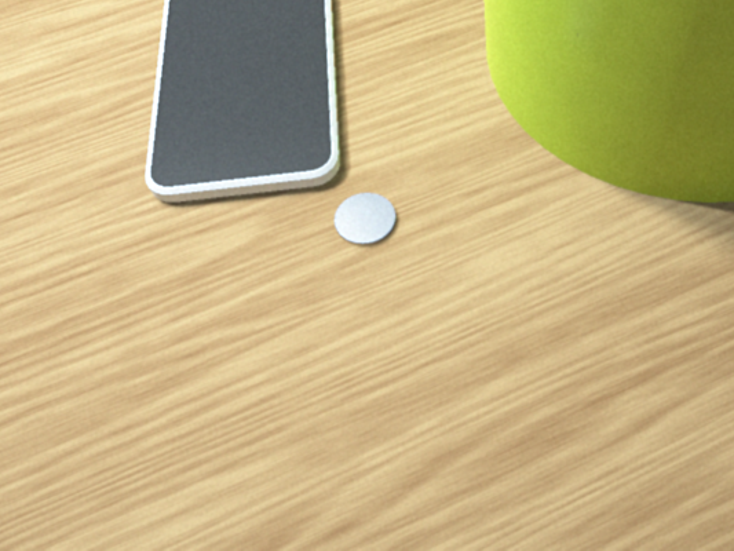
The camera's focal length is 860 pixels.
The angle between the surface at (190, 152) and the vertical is 90°.
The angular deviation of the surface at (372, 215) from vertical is 90°.
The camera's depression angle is 58°.
